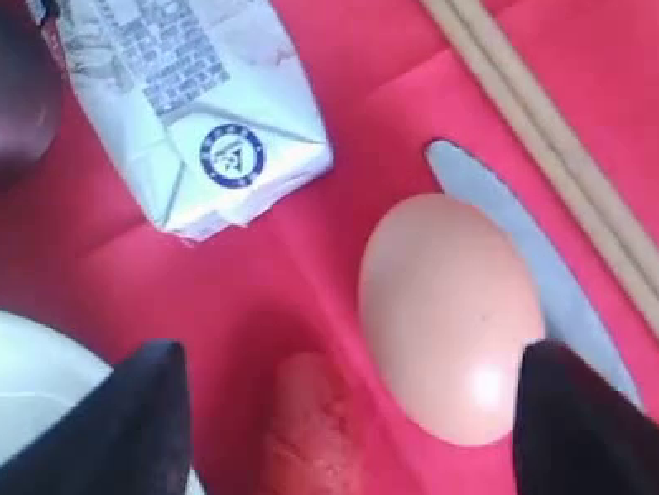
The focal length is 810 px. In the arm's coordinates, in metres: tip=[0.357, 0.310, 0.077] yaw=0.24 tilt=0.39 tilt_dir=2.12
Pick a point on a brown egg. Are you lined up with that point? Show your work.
Brown egg: pixel (449, 308)
Where the gripper would land: (386, 327)
Offset right in the picture ≈ 0.014 m
Offset up in the picture ≈ 0.006 m
Picture right, in the arm's axes = (cos(yaw), sin(yaw)) = (cos(0.24), sin(0.24)) = (0.971, 0.238)
Picture up, in the arm's axes = (-sin(yaw), cos(yaw)) = (-0.238, 0.971)
Move = offset right · picture right + offset up · picture up = 0.014 · (0.971, 0.238) + 0.006 · (-0.238, 0.971) = (0.012, 0.009) m
New position = tip + move = (0.357, 0.310) + (0.012, 0.009) = (0.369, 0.319) m
Length of the move = √(0.012² + 0.009²) = 0.015 m
Lined up (within 0.02 m)? 0.015 < 0.02, so yes
